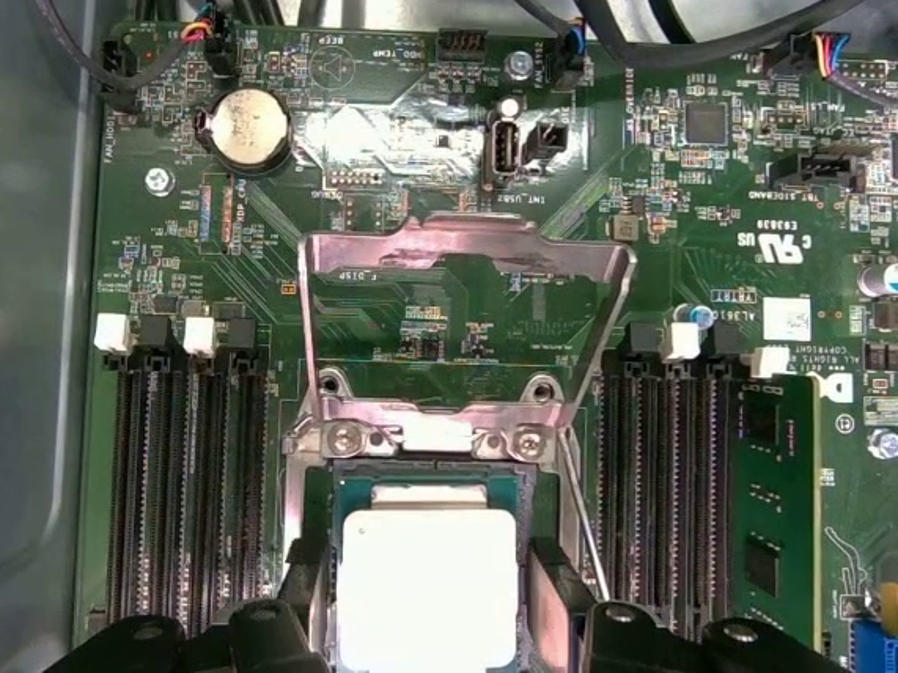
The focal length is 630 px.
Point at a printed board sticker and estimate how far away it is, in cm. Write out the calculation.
Location: (787, 316)
Endpoints: (763, 319), (810, 319)
Apparent size = 810 - 763 = 47 px
Actual size: about 1.3 cm
Depth = focal length * actual size / apparent size = 630 * 1.3 / 47 = 17.4 cm
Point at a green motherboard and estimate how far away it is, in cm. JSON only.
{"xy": [411, 139], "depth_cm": 16.6}
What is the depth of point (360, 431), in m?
0.155
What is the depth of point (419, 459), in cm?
15.7
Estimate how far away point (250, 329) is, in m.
0.147
